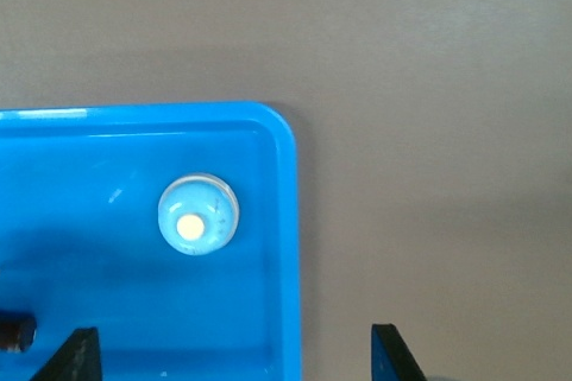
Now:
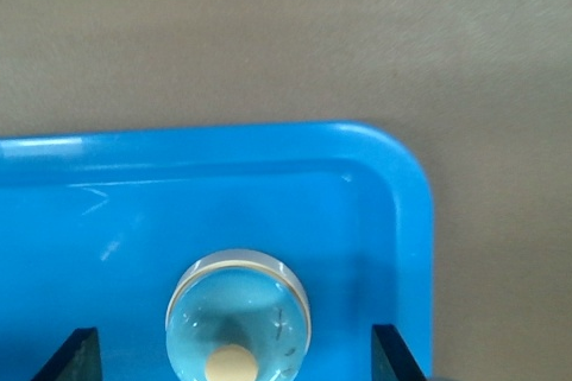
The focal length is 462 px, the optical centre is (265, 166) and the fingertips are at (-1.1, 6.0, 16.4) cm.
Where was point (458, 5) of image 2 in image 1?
[318, 41]
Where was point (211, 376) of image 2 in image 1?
[179, 229]
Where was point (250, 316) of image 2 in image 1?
[201, 201]
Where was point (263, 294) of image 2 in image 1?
[209, 192]
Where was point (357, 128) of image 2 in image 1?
[261, 106]
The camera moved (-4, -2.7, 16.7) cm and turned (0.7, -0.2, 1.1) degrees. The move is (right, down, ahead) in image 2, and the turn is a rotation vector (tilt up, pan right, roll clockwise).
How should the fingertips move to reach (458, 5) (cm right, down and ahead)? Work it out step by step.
Same point in image 1: (318, 41)
Lens distortion: small
With the camera's turn undone = (318, 41) rotated by (-0.7, 0.2, -1.1) degrees = (317, 46)
Shift in x = 317 - 458 = -141 px
Pixels from centre = 317 - 265 = 52 px
Depth = (focal length · move right - pixels from centre · move ahead) / shift = (462 · (-4) - 52 · 16.7) / (-141) = (-1848 - 868.4) / (-141) = -2716.4 / (-141) = 19.3 cm
Right of the camera = (x - centre x) · depth / focal length = (458 - 265) · 19.3 / 462 = 8.1 cm
Down from the camera = (y - centre y) · depth / focal length = (5 - 166) · 19.3 / 462 = -6.7 cm
Offset = (right, down, depth) - fingertips = (8.1, -6.7, 19.3) - (-1.1, 6.0, 16.4) = (9.2, -12.7, 2.9) cm
Between the fingers? no
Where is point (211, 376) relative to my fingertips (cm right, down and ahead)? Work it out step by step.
Same point in image 1: (179, 229)
Lens distortion: small
With the camera's turn undone = (179, 229) rotated by (-0.7, 0.2, -1.1) degrees = (182, 236)
Shift in y = 236 - 376 = -140 px
Pixels from centre = 236 - 166 = 70 px
Depth = (focal length · move down - pixels from centre · move ahead) / shift = (462 · (-2.7) - 70 · 16.7) / (-140) = (-1247.4 - 1169) / (-140) = -2416.4 / (-140) = 17.3 cm
Right of the camera = (x - centre x) · depth / focal length = (211 - 265) · 17.3 / 462 = -2.0 cm
Down from the camera = (y - centre y) · depth / focal length = (376 - 166) · 17.3 / 462 = 7.9 cm
Offset = (right, down, depth) - fingertips = (-2.0, 7.9, 17.3) - (-1.1, 6.0, 16.4) = (-0.9, 1.9, 0.9) cm
Between the fingers? no
